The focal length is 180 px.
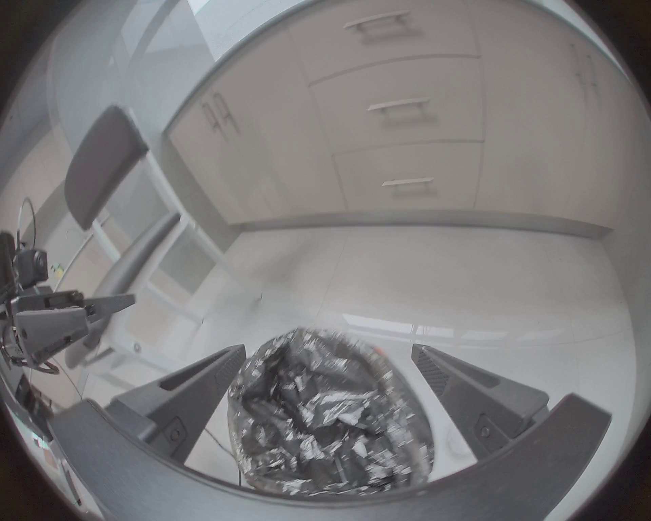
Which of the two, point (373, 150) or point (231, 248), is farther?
point (231, 248)

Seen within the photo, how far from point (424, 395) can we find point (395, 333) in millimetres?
169

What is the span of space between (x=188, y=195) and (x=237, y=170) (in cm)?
37.0

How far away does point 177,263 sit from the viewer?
30.50 inches

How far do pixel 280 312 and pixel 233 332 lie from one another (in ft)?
0.717

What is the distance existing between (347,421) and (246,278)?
0.759 meters

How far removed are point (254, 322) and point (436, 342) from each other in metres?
0.588

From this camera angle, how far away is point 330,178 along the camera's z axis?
0.587m

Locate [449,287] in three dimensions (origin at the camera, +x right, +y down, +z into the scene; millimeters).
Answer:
(368, 78, 452)

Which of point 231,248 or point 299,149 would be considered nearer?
point 299,149

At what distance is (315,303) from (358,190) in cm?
41.4

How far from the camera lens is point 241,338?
0.575 meters

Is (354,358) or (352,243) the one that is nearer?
(354,358)

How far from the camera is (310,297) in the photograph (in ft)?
1.970

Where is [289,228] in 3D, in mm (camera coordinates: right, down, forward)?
(-197, -177, 957)

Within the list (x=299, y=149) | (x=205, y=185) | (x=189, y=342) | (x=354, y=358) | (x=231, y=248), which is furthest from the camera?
(x=231, y=248)

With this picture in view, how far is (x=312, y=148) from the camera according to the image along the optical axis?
51.7 cm

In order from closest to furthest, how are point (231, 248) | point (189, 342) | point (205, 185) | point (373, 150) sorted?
point (373, 150), point (189, 342), point (205, 185), point (231, 248)

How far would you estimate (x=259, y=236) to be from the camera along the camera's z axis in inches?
39.94

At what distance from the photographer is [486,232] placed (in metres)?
0.515

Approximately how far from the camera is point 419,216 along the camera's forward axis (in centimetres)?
62.9

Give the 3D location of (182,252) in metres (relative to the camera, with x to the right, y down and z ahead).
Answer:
(-0.769, -0.045, 0.793)

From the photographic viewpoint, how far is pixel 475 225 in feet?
1.808
